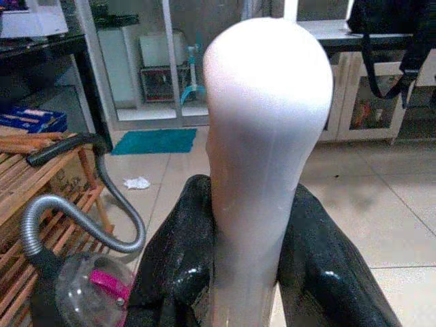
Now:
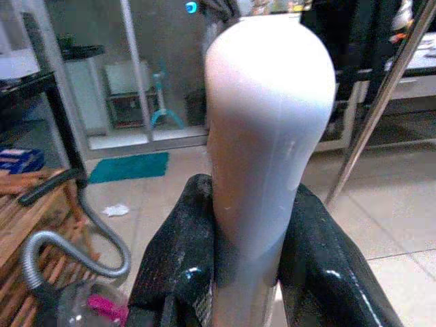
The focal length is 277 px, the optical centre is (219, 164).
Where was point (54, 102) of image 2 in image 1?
[83, 67]
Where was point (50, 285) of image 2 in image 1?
[51, 254]
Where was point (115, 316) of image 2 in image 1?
[119, 295]
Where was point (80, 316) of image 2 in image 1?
[80, 290]
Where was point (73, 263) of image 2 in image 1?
[86, 232]
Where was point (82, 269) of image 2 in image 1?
[95, 239]
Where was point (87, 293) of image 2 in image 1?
[91, 267]
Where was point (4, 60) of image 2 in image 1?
[31, 16]
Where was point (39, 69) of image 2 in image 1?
[67, 30]
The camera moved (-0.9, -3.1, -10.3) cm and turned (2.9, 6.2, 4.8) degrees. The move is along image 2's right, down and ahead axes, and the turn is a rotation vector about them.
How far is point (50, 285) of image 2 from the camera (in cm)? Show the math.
In image 1: (51, 254)
Lens distortion: small
Without the rotation = (51, 254) rotated by (-2.9, -6.2, -4.8) degrees = (13, 294)
Shift in x = 13 − 50 = -37 px
Pixels from centre = 13 − 219 = -206 px
Depth = (focal length × move right − pixels from centre × move ahead) ÷ shift = (277 × (-0.9) − (-206) × (-10.3)) ÷ (-37) = (-249.3 − 2121.8) ÷ (-37) = -2371.1 ÷ (-37) = 64.1 cm
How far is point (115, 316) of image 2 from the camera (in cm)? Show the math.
In image 1: (119, 295)
Lens distortion: small
Without the rotation = (119, 295) rotated by (-2.9, -6.2, -4.8) degrees = (93, 329)
Shift in x = 93 − 115 = -22 px
Pixels from centre = 93 − 219 = -126 px
Depth = (focal length × move right − pixels from centre × move ahead) ÷ shift = (277 × (-0.9) − (-126) × (-10.3)) ÷ (-22) = (-249.3 − 1297.8) ÷ (-22) = -1547.1 ÷ (-22) = 70.3 cm
